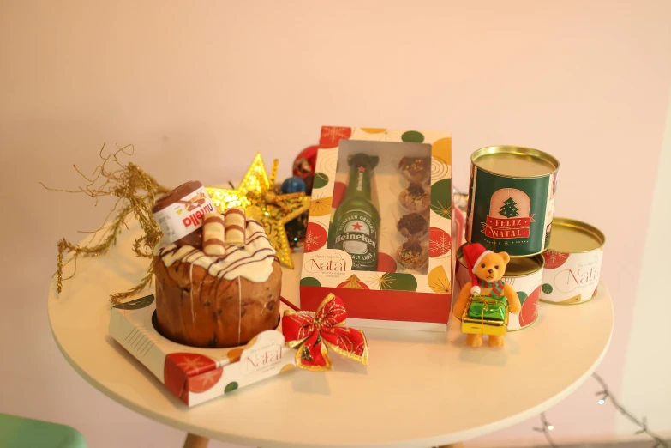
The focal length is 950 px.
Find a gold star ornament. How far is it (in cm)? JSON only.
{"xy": [264, 205], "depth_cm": 126.6}
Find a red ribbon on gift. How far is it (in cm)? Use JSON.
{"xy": [323, 336], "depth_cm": 103.4}
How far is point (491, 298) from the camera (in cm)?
106.8
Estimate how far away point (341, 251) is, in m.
1.115
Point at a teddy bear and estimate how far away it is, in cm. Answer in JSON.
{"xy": [486, 287], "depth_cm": 107.6}
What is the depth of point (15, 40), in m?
1.420
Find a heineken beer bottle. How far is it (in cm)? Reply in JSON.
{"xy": [357, 216], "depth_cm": 117.5}
